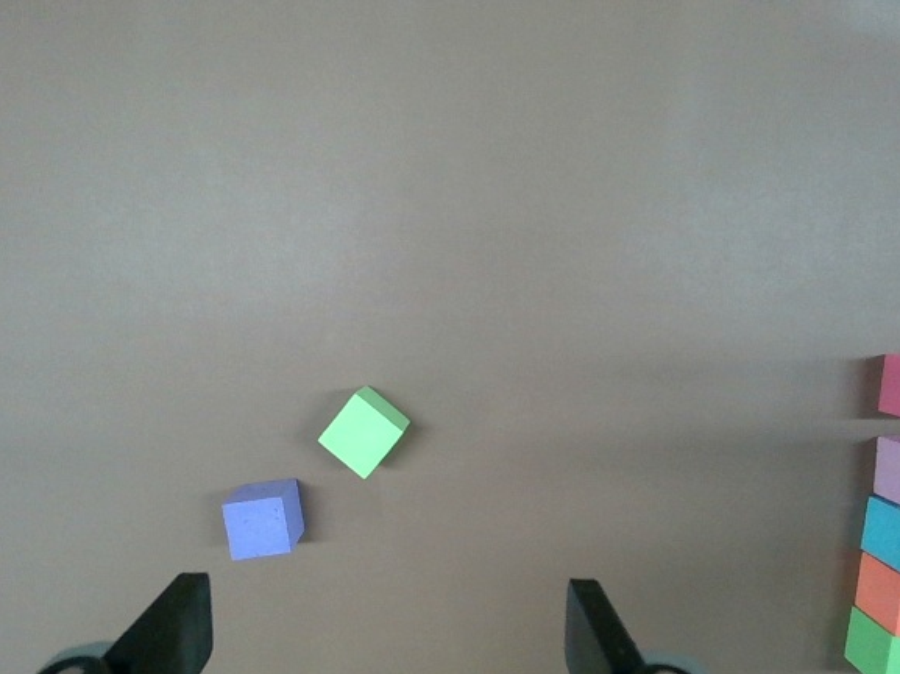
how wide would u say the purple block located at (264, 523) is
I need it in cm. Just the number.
7.8
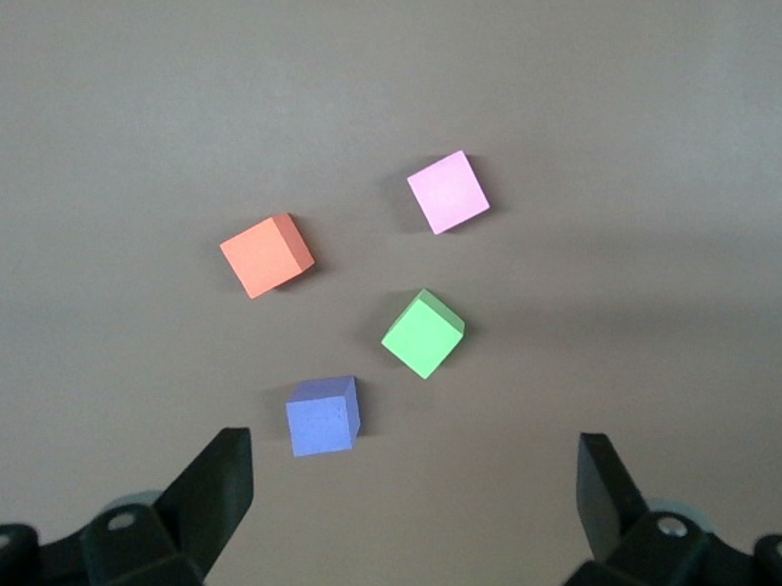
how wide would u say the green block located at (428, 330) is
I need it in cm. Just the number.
6.1
